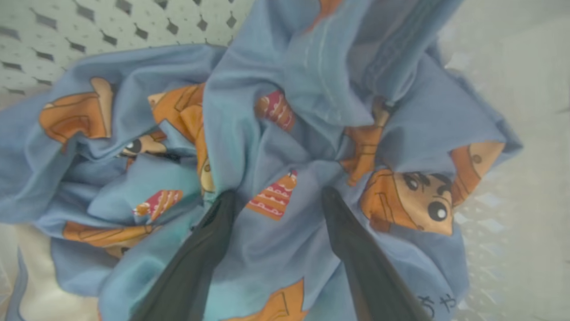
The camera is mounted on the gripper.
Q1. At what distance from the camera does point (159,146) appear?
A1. 11.4 centimeters.

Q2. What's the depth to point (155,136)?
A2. 11.5 centimeters.

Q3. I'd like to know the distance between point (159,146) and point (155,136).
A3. 0.6 centimeters.

